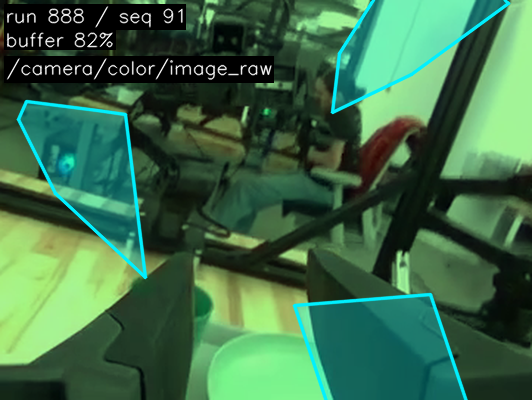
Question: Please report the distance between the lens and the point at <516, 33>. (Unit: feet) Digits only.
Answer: 12

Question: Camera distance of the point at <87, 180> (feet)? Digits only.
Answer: 7

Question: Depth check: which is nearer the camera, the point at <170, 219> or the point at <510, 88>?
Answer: point at <170, 219>

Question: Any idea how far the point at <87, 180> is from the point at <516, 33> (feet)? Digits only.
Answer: 11

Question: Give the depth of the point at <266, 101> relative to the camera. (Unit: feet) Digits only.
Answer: 2

